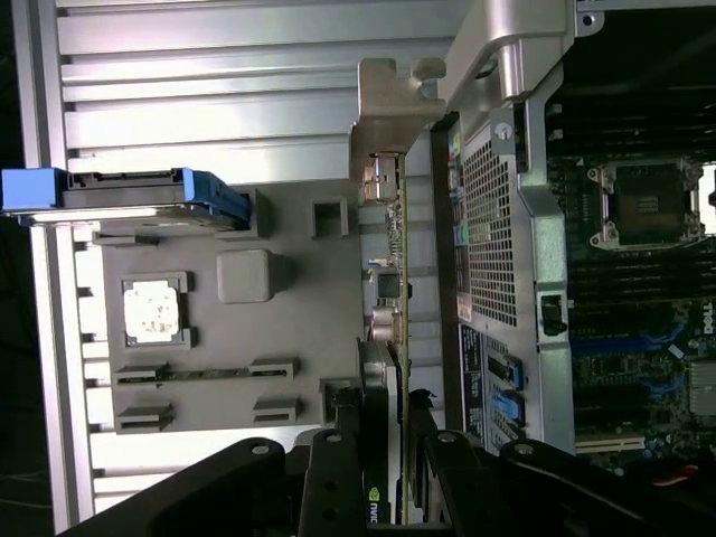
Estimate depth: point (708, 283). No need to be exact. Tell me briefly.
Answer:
Point (708, 283) is at a depth of 37 centimetres.
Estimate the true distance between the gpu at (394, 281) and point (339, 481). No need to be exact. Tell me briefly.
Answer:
distance from the gpu at (394, 281) to point (339, 481) is roughly 8 centimetres
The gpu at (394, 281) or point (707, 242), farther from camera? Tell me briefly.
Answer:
Depth comparison of the gpu at (394, 281) and point (707, 242): the farther is point (707, 242).
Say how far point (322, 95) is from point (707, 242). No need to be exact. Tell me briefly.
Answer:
Point (322, 95) and point (707, 242) sit about 35 centimetres from each other.
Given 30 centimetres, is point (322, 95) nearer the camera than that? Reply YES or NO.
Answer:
NO.
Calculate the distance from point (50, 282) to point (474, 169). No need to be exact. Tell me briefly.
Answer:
The 3D distance between point (50, 282) and point (474, 169) comes to 37 centimetres.
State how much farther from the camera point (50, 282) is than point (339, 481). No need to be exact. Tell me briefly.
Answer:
The front-to-back separation from point (339, 481) back to point (50, 282) is 30 centimetres.
